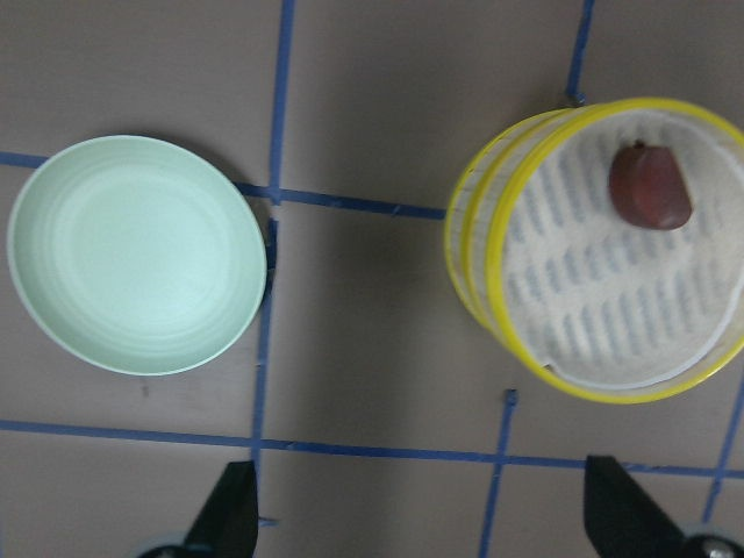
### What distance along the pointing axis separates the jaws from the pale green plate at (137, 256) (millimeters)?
304 millimeters

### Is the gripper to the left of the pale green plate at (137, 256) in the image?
no

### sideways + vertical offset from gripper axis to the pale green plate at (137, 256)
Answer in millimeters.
left by 217 millimeters, then up by 44 millimeters

